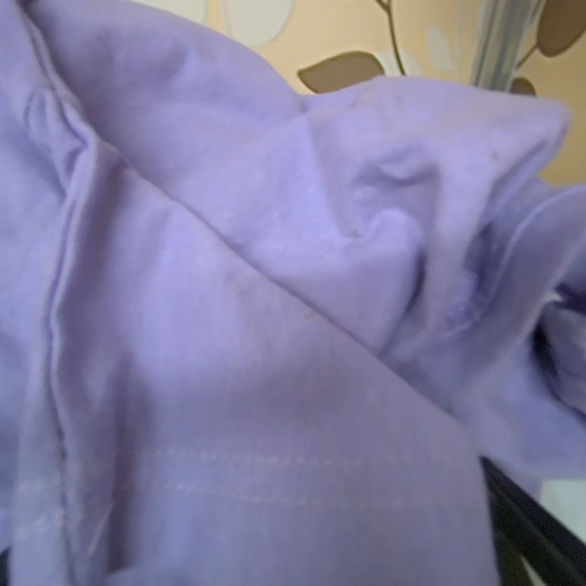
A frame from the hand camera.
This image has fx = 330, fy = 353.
From the end effector fingertips to the lavender garment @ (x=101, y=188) it is 9 cm.
